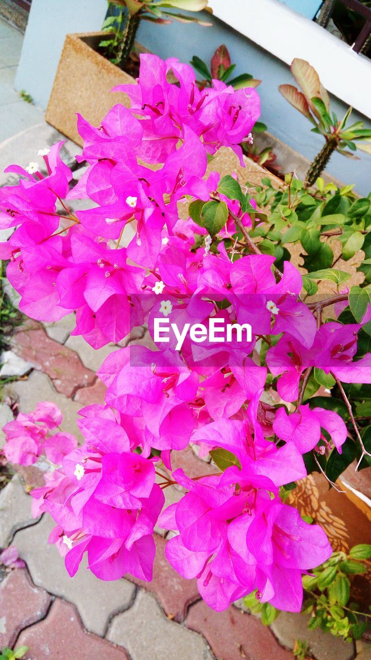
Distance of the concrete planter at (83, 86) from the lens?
167 centimeters
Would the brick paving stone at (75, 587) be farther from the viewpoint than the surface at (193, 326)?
yes
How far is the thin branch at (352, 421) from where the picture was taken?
68 centimeters
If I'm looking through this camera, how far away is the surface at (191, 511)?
62 centimeters
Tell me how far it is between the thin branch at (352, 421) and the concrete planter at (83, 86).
122 centimeters
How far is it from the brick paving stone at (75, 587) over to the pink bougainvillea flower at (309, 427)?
58 centimeters
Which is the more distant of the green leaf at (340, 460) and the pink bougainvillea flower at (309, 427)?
the green leaf
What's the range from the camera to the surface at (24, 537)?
110 centimeters
